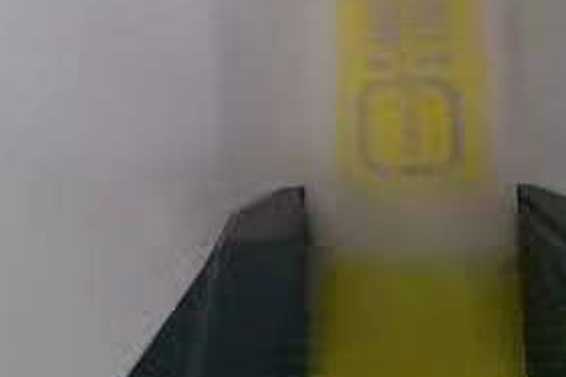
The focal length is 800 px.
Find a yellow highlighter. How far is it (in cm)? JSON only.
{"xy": [413, 148], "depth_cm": 9.0}
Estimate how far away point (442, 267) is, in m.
0.087
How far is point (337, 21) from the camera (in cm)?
9.4
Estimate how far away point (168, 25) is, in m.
0.112
